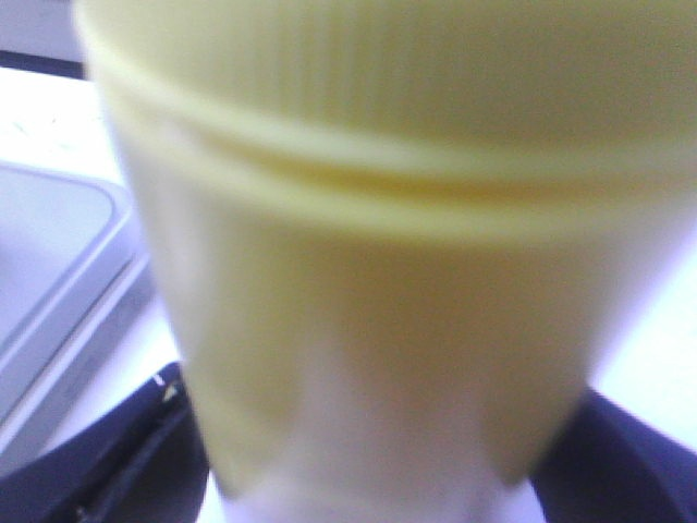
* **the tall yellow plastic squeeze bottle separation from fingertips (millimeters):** 43
